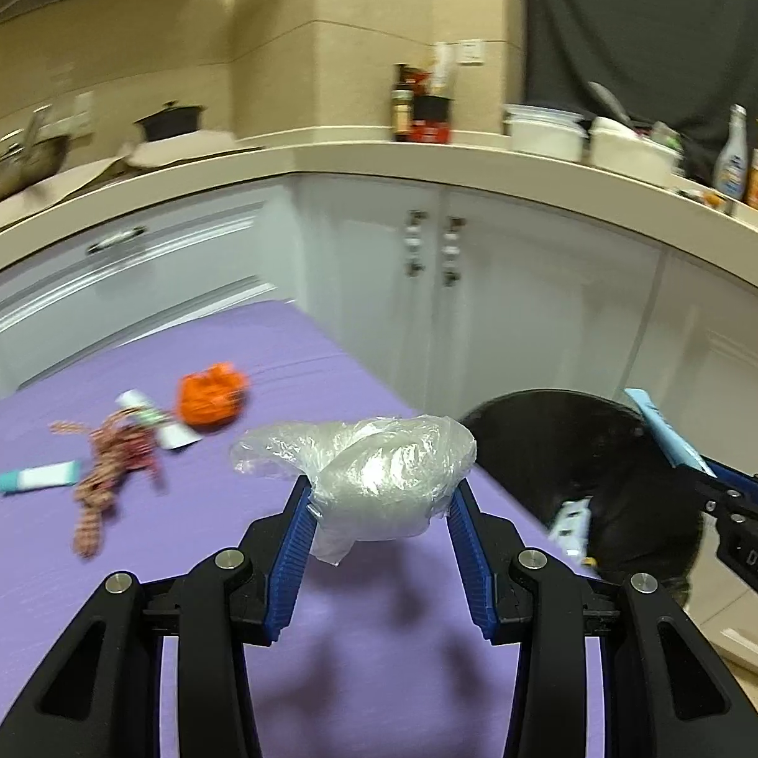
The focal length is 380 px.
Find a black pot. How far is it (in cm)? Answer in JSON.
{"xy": [173, 121], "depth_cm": 66.8}
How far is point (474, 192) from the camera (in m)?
0.507
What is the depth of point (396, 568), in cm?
18.0
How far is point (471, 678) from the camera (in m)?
0.133
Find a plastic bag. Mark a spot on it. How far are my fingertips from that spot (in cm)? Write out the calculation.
Where the fingertips would meet: pixel (384, 493), depth ≈ 13.1 cm
Plastic bag: pixel (383, 478), depth ≈ 11.4 cm
Ahead = object depth - fingertip depth = 11.4 - 13.1 = -1.7 cm
Right of the fingertips ≈ 0.0 cm
Down from the fingertips ≈ -0.9 cm
Straight-line distance = sqrt(ahead^2 + right^2 + down^2) = sqrt((-1.7)^2 + 0.0^2 + (-0.9)^2) = 1.9 cm
